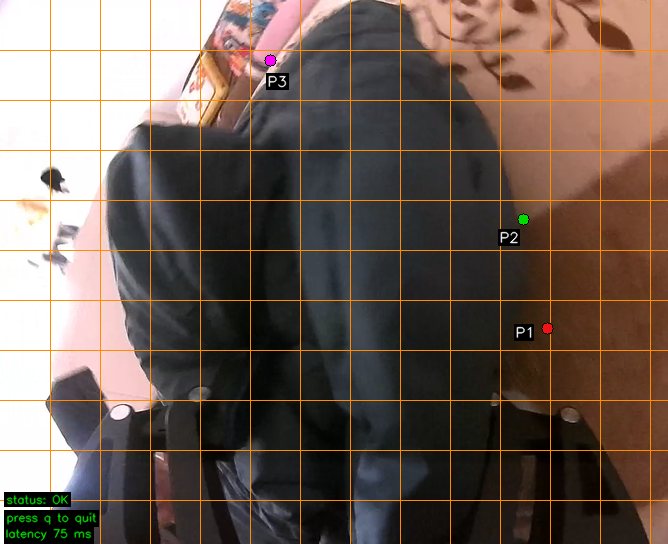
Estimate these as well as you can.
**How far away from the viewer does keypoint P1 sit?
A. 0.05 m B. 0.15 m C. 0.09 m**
C

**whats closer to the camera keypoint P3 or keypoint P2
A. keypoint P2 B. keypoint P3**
A

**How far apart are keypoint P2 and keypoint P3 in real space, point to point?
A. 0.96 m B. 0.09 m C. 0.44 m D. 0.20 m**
A

